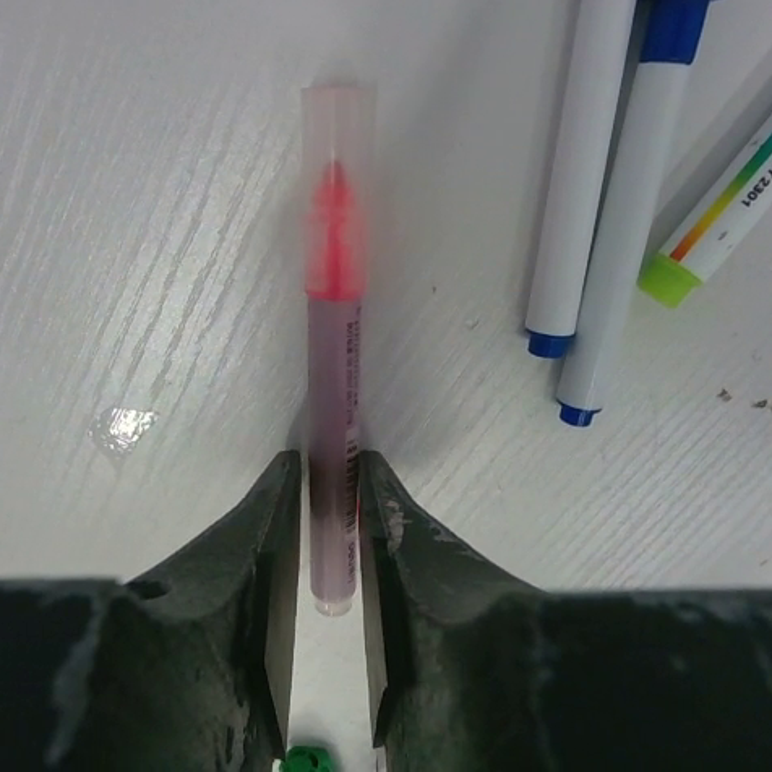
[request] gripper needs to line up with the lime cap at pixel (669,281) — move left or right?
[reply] right
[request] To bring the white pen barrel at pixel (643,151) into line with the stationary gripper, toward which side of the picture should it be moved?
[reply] left
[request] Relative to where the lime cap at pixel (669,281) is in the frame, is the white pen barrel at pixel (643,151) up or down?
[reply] up
